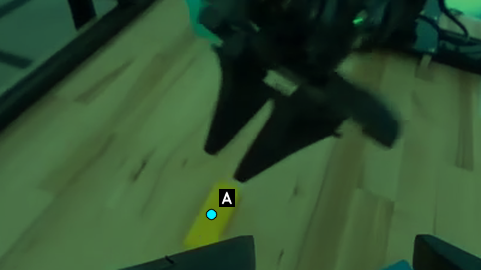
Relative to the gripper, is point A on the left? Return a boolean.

true

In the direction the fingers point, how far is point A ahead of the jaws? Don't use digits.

nine inches

